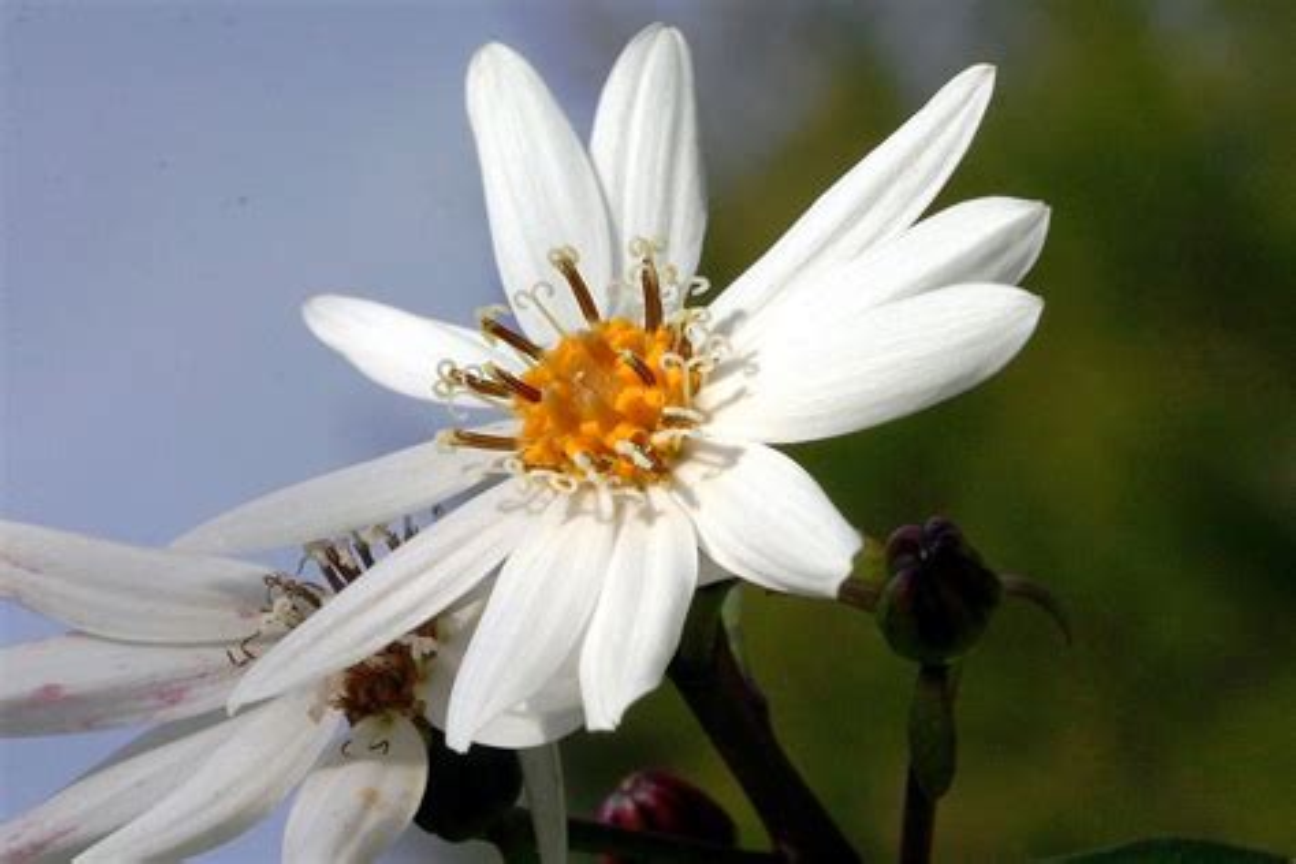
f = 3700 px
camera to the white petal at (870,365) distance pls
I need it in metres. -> 0.177 metres
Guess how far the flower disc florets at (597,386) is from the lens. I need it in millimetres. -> 197 millimetres
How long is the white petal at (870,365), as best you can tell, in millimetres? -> 17 millimetres
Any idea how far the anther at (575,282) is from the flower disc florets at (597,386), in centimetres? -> 0.7 centimetres
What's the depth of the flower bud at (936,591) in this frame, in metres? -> 0.180 metres
